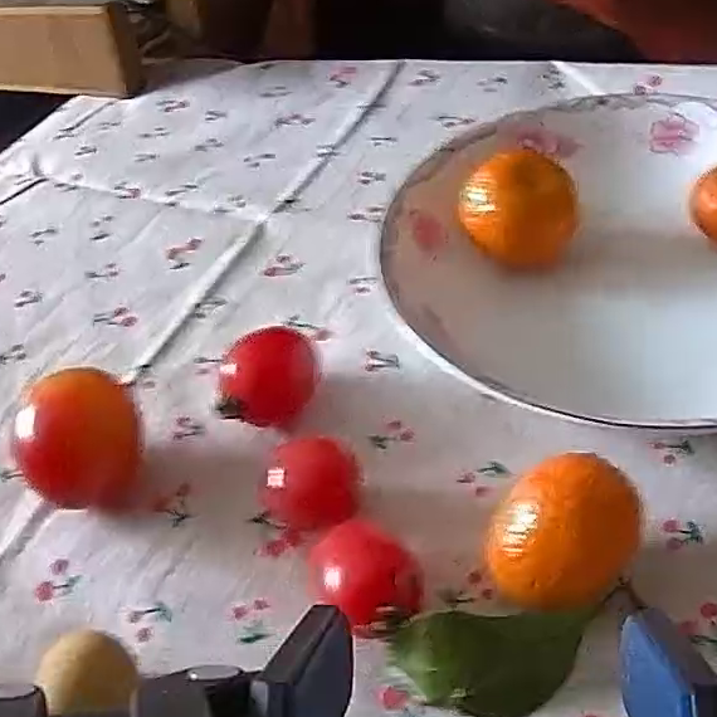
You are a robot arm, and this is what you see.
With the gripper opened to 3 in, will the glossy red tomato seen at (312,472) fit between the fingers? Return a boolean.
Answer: True
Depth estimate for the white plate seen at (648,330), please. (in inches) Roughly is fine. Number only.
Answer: 12
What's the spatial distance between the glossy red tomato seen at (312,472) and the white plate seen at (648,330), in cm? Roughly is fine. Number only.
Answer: 12
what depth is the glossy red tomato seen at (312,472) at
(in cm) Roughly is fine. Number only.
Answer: 26
